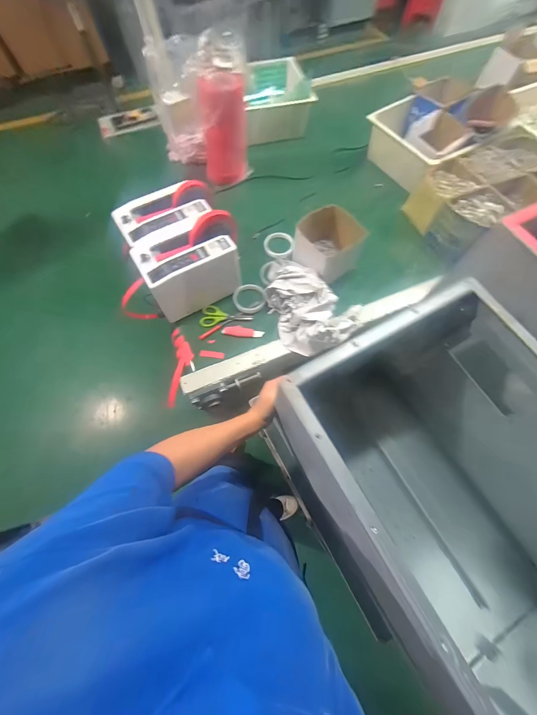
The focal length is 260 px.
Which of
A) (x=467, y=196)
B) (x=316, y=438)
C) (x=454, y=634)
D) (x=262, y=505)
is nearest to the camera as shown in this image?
(x=316, y=438)

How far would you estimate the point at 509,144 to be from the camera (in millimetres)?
810

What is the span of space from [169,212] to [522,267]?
27.37 inches

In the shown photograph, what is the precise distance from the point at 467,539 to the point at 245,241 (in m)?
0.86

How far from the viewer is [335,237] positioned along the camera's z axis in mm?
699

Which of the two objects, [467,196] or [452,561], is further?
[467,196]

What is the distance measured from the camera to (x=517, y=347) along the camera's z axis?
0.33 meters

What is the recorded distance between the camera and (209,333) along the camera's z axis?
0.65 meters

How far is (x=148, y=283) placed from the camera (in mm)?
551

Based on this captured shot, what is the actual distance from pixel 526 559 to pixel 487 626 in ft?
0.45

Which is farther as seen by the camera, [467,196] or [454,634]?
[467,196]

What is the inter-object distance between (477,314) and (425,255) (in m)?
0.50

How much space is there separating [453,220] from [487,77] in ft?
2.90

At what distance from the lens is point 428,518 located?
51.5cm

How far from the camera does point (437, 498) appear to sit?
52.8 centimetres

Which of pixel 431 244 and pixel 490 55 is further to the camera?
pixel 490 55

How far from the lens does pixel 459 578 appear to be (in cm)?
47.9

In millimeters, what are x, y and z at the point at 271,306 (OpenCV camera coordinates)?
(7, -133, 673)

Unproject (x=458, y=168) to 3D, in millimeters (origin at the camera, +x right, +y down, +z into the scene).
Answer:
(538, -536, 734)

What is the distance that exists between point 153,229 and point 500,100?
1.06 m

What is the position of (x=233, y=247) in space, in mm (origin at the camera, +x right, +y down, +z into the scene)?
(-79, -249, 584)

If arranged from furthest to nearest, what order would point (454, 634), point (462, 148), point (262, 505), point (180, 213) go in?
point (262, 505), point (462, 148), point (180, 213), point (454, 634)

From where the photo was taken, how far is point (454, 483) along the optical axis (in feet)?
1.76
